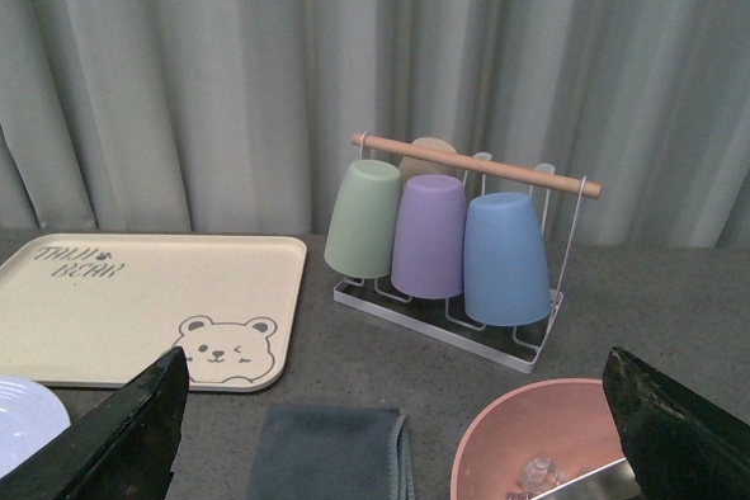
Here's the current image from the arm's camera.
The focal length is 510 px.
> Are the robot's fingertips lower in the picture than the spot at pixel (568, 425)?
No.
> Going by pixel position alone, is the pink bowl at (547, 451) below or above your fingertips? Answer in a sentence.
The pink bowl at (547, 451) appears below the fingertips in the picture.
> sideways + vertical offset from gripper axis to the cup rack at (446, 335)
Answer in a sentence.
The in-plane displacement from the gripper axis to the cup rack at (446, 335) amounts to 9.7 centimeters right and 27.4 centimeters down.
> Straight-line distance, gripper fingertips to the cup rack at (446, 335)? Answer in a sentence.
The distance from the fingertips to the cup rack at (446, 335) is 44.3 centimeters.
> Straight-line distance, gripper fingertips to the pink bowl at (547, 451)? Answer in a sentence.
The distance from the fingertips to the pink bowl at (547, 451) is 30.6 centimeters.
